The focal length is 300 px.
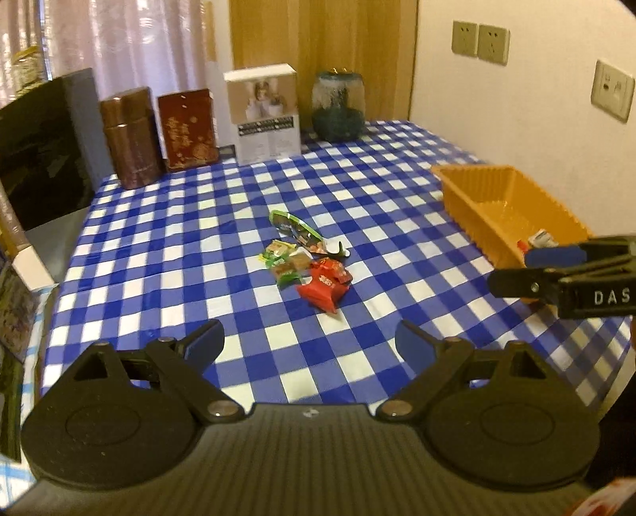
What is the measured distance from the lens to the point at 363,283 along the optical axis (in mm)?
337

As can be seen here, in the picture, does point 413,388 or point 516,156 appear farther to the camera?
point 516,156

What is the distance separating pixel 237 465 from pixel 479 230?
40.0 centimetres

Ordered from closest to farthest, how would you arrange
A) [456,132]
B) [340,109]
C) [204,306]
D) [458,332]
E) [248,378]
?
[248,378], [458,332], [204,306], [340,109], [456,132]

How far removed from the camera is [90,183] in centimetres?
63.3

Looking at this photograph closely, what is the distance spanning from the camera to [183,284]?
0.335 metres

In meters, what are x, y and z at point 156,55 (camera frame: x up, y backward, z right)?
(0.912, -1.028, -0.711)

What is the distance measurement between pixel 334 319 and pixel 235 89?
435 millimetres

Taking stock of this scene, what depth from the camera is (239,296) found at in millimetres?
324

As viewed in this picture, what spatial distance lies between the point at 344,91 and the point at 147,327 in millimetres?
578

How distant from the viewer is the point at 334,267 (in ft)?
1.083

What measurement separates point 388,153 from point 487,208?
257mm

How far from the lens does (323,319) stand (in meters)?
0.301

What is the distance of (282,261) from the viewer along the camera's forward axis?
0.351m

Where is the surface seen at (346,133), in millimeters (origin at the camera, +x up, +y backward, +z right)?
(267, -637, 87)

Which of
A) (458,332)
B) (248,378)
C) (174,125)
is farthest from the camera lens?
(174,125)

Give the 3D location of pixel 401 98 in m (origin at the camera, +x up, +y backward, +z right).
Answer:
(0.445, -0.757, 0.272)

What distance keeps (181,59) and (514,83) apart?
4.396 ft

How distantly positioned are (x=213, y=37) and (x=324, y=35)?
420mm

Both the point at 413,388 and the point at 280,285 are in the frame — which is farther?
the point at 280,285

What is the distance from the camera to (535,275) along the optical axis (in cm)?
14.2

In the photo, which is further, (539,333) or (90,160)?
(90,160)

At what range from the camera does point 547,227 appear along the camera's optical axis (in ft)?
1.252
